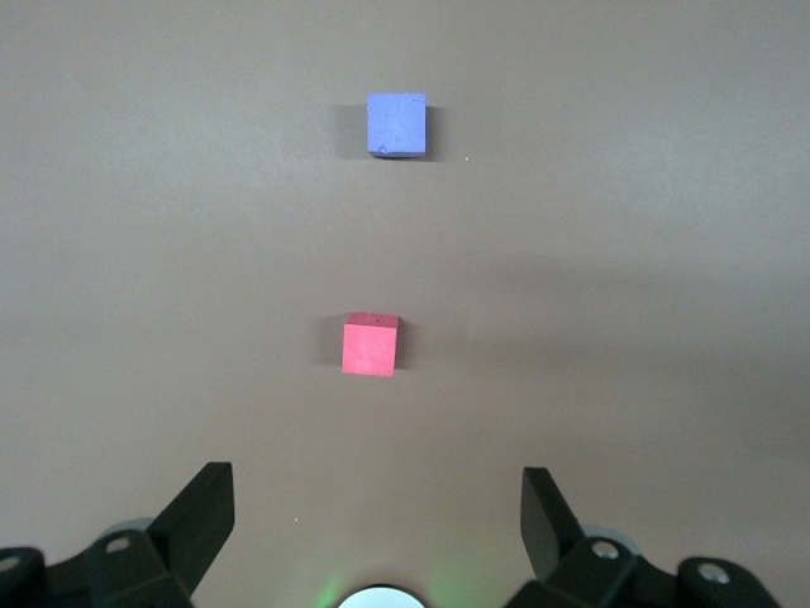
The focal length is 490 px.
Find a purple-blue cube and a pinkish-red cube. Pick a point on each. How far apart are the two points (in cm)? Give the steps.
Purple-blue cube: pixel (398, 114), depth ≈ 51.1 cm
Pinkish-red cube: pixel (370, 335), depth ≈ 56.3 cm
Gap in the image plane ≈ 23.5 cm
Depth gap = 56.3 − 51.1 = 5.2 cm
Straight-line distance = √(gap in the image plane² + depth gap²) = √(23.5² + 5.2²) = 24.1 cm
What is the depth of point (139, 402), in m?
0.645
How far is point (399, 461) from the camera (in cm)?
66.1
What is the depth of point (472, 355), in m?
0.627
